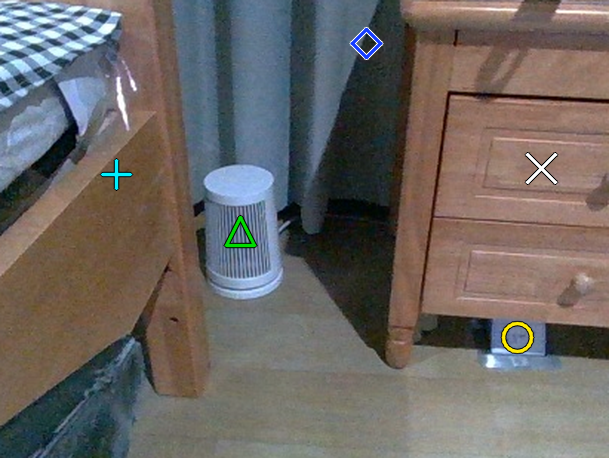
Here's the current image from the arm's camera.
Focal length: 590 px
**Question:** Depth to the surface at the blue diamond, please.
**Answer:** 0.951m

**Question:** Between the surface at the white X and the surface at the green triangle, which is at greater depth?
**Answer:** the surface at the green triangle

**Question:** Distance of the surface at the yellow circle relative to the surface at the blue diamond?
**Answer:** 0.515m

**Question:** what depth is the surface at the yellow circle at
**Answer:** 0.868m

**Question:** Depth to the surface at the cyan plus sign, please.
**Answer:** 0.476m

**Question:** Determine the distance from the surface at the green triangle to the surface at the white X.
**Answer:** 0.458m

